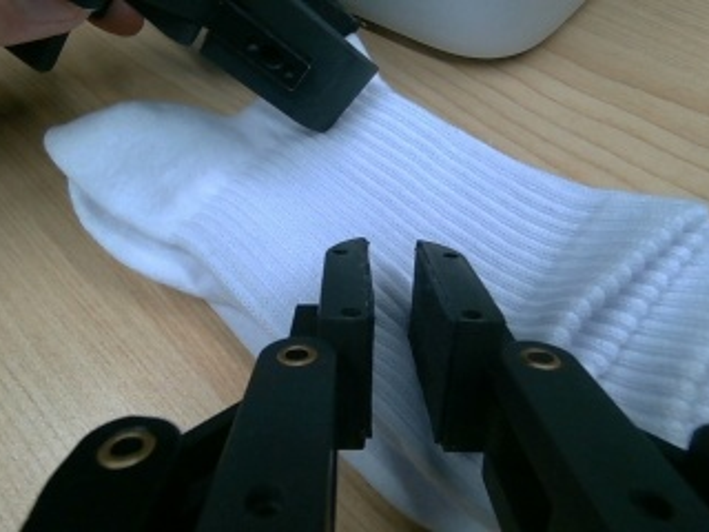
What's the z-distance of point x=116, y=300 from the camera? About 124 mm.
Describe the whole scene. A white ribbed sock lies on a light wood-grain surface. The two black jaws of a gripper reach in from the bottom, and another black device is over the sock at the top left, with part of a hand beside it. Part of a smooth, pale, rounded object shows at the top edge.
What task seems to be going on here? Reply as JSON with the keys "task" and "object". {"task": "handling or folding a garment with grippers", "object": "white ribbed sock"}
What's the camera-distance offset of point x=641, y=29 beyond point x=393, y=216? My estimate is 52 mm.
Distance of the sock at x=504, y=209 relative to point x=116, y=300? It comes to 102 mm.
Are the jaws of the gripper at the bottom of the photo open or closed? The jaws are slightly open, with a gap between them.
